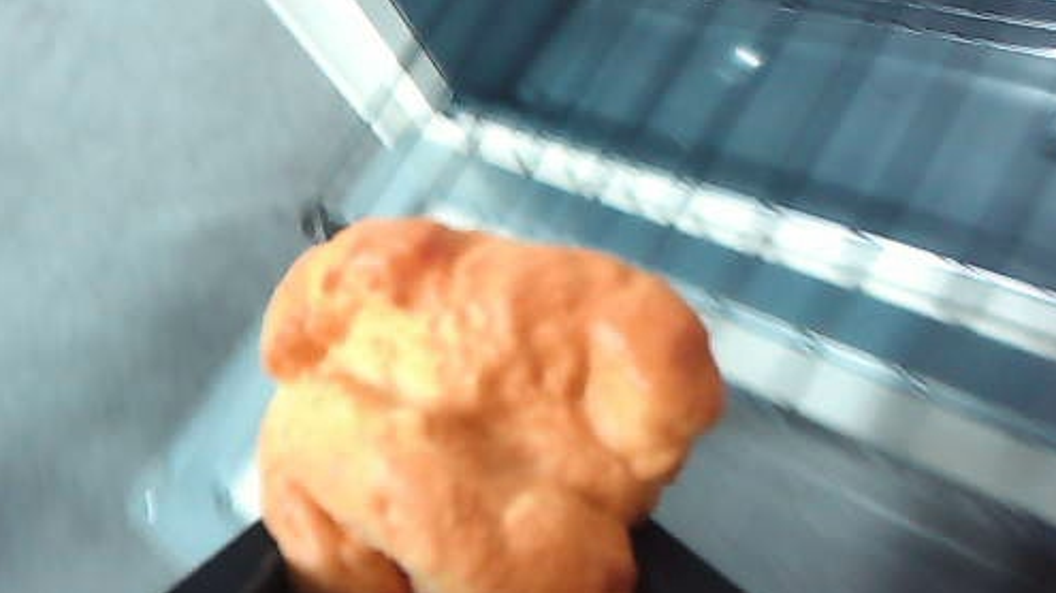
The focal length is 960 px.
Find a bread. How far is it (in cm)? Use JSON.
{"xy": [489, 404], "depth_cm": 9.1}
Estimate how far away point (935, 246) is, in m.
0.28
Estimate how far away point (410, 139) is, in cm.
36.1
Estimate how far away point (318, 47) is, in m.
0.33
